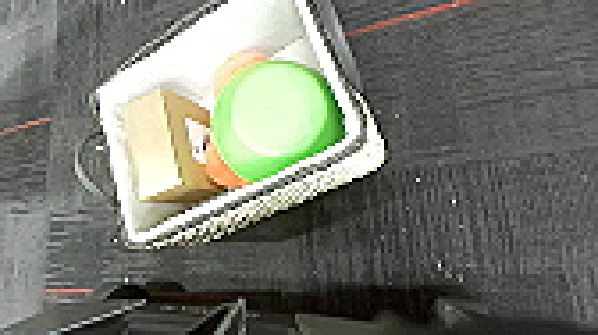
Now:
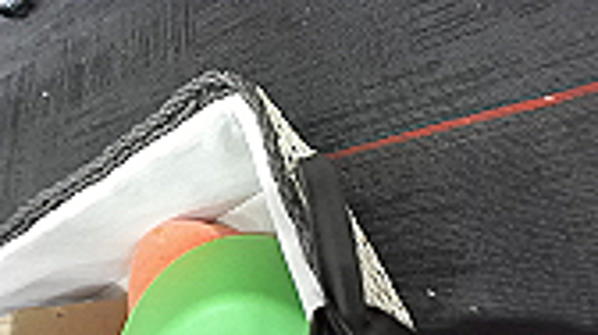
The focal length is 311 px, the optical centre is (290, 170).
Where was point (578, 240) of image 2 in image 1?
[453, 77]
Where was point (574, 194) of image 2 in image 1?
[457, 54]
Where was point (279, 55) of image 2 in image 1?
out of view
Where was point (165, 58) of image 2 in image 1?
out of view
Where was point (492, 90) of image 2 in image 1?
out of view
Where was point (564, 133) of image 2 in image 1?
[458, 22]
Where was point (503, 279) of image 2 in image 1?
[414, 99]
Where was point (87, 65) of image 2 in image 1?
out of view
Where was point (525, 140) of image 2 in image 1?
[438, 27]
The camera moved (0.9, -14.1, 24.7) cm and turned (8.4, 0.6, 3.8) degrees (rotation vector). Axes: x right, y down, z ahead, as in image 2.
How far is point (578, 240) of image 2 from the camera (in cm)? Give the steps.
In image 1: (453, 77)
Lens distortion: small
With the camera's turn undone = (453, 77) rotated by (-8.4, -0.6, -3.8) degrees = (439, 115)
Disparity in x = 439 - 578 = -139 px
Pixels from centre = 439 - 290 = 149 px
Depth = (focal length * move right - pixels from centre * move ahead) / disparity = (311 * 0.9 - 149 * 24.7) / (-139) = (279.9 - 3680.3) / (-139) = -3400.4 / (-139) = 24.5 cm
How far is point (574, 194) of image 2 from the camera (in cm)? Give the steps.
In image 1: (457, 54)
Lens distortion: small
With the camera's turn undone = (457, 54) rotated by (-8.4, -0.6, -3.8) degrees = (439, 94)
Disparity in x = 439 - 574 = -135 px
Pixels from centre = 439 - 290 = 149 px
Depth = (focal length * move right - pixels from centre * move ahead) / disparity = (311 * 0.9 - 149 * 24.7) / (-135) = (279.9 - 3680.3) / (-135) = -3400.4 / (-135) = 25.2 cm
